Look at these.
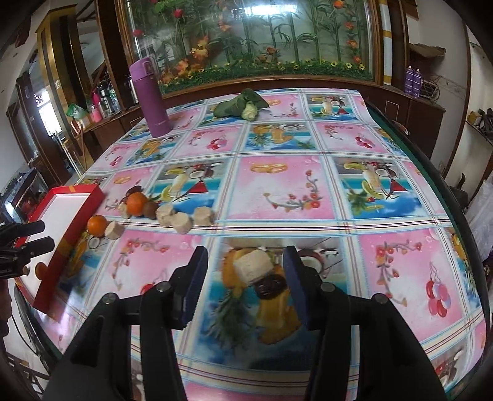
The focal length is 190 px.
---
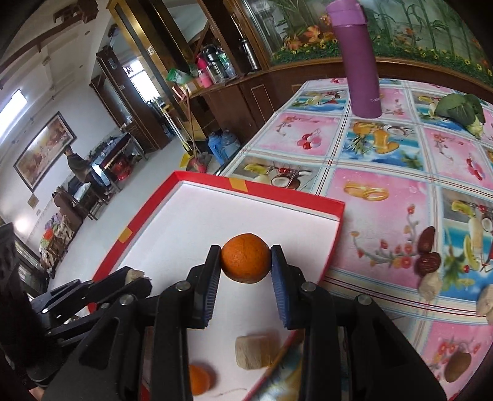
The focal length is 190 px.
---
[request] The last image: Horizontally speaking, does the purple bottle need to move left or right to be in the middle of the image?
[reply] left
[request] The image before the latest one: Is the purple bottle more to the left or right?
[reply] left
